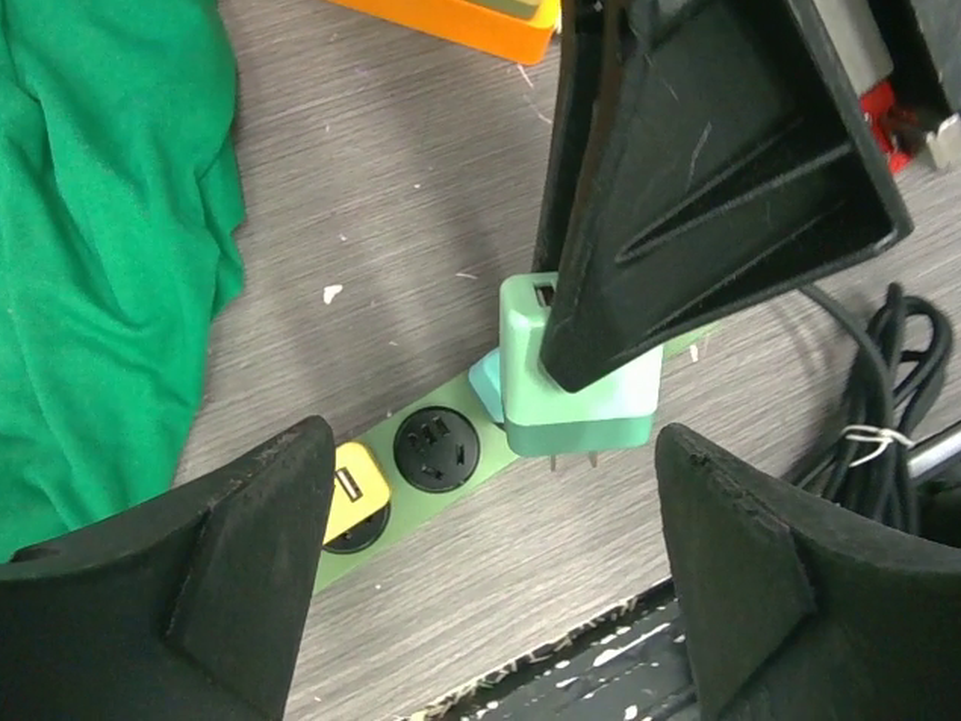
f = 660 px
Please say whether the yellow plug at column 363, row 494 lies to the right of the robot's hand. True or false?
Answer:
false
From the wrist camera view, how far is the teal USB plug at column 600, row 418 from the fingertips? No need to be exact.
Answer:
4 cm
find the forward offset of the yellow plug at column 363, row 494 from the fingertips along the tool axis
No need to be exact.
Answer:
3 cm
